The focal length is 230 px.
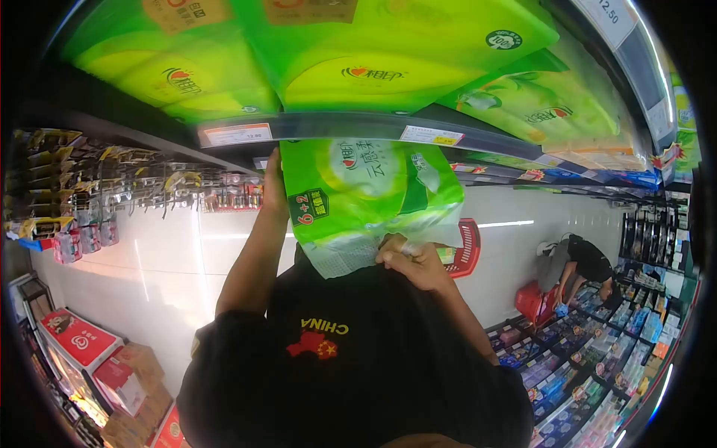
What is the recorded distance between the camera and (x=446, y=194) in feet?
1.212

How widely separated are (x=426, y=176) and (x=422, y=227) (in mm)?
88

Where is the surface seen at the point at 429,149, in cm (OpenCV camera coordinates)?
(14.0, -13.8, 41.4)

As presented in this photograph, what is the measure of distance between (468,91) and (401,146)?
7.88 inches

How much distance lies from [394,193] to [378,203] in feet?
0.102

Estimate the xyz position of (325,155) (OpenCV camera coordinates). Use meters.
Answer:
(-0.055, -0.118, 0.397)

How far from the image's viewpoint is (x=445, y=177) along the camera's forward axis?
0.384m

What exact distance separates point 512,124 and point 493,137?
0.175 feet

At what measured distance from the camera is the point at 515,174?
97.9 cm

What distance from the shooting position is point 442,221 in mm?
389

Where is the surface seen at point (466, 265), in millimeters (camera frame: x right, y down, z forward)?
(620, 249, 1181)

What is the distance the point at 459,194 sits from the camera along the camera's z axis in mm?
377

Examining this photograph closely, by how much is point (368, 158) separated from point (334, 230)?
14.0cm

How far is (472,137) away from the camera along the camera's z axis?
32.4cm

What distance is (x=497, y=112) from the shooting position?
9.91 inches

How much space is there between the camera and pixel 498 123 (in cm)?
28.4

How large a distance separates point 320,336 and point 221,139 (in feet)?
0.924

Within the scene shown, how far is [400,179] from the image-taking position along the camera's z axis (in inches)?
14.77
